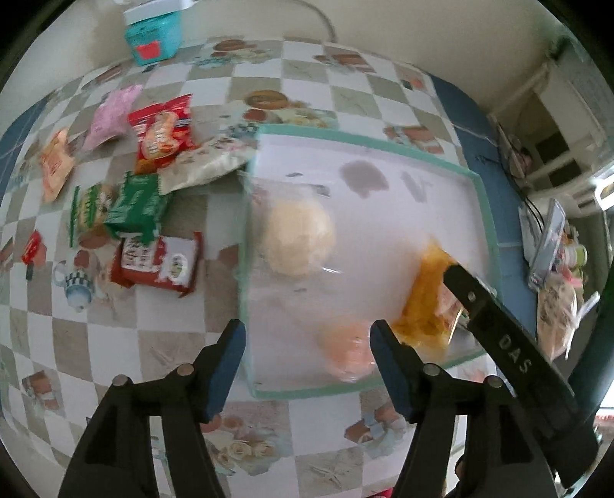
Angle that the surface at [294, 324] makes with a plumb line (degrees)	89
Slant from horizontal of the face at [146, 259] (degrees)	3
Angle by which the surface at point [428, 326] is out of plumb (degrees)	38
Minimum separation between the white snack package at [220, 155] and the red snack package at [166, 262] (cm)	3.0
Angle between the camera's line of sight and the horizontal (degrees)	72
